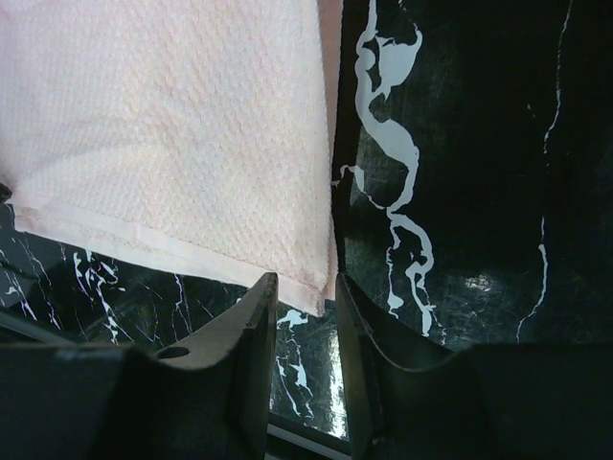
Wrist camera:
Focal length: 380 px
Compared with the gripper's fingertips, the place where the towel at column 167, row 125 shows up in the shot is higher.
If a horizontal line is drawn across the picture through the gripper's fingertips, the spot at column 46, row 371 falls below it.
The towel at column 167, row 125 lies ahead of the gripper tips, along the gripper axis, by 7.4 cm.
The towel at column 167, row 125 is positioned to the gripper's left.
